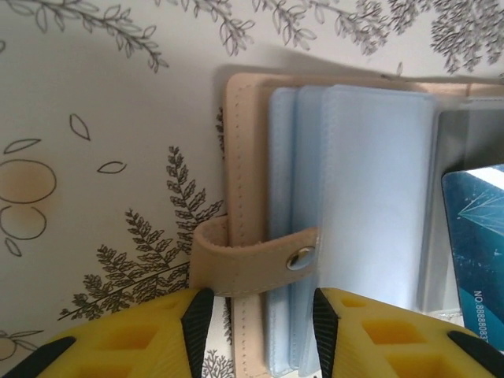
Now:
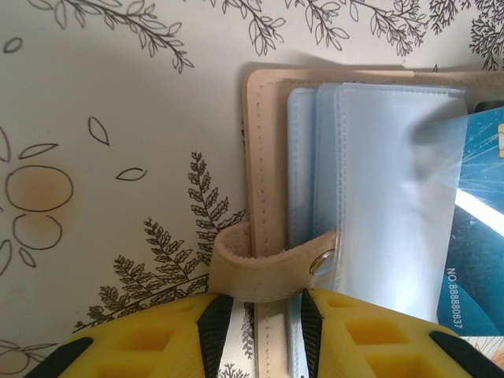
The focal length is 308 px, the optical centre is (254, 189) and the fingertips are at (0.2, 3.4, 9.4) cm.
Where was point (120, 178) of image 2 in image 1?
[101, 171]
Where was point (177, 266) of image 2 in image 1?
[158, 255]
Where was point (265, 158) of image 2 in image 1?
[243, 156]
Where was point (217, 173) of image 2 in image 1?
[194, 166]
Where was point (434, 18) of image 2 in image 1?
[396, 20]
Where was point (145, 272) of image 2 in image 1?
[127, 260]
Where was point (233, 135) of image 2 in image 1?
[209, 130]
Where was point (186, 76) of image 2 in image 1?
[162, 76]
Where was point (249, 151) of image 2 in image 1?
[227, 149]
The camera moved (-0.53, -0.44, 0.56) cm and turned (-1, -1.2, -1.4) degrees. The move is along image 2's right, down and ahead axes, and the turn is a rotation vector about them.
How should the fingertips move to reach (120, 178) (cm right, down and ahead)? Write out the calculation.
In image 1: (101, 171)
Lens distortion: small
With the camera's turn undone = (101, 171) rotated by (1, 1.2, 1.4) degrees = (109, 162)
Parallax in y = 162 - 178 = -16 px
Pixels from centre = 162 - 189 = -27 px
Depth = (focal length * move down - pixels from centre * move ahead) / parallax = (308 * (-0.44) - (-27) * 0.56) / (-16) = (-135.52 - (-15.12)) / (-16) = -120.4 / (-16) = 7.5 cm
Right of the camera = (x - centre x) * depth / focal length = (120 - 254) * 7.5 / 308 = -3.3 cm
Down from the camera = (y - centre y) * depth / focal length = (178 - 189) * 7.5 / 308 = -0.3 cm
Offset = (right, down, depth) - fingertips = (-3.3, -0.3, 7.5) - (0.2, 3.4, 9.4) = (-3.5, -3.7, -1.9) cm
Would closing now pinch that exact spot? no
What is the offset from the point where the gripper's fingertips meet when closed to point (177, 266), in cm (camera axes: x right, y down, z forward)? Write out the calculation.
In image 1: (158, 255)
Lens distortion: small
With the camera's turn undone = (158, 255) rotated by (1, 1.2, 1.4) degrees = (164, 247)
Parallax in y = 247 - 266 = -19 px
Pixels from centre = 247 - 189 = 58 px
Depth = (focal length * move down - pixels from centre * move ahead) / parallax = (308 * (-0.44) - 58 * 0.56) / (-19) = (-135.52 - 32.48) / (-19) = -168 / (-19) = 8.8 cm
Right of the camera = (x - centre x) * depth / focal length = (177 - 254) * 8.8 / 308 = -2.2 cm
Down from the camera = (y - centre y) * depth / focal length = (266 - 189) * 8.8 / 308 = 2.2 cm
Offset = (right, down, depth) - fingertips = (-2.2, 2.2, 8.8) - (0.2, 3.4, 9.4) = (-2.4, -1.2, -0.6) cm
Would closing now pinch that exact spot? maybe
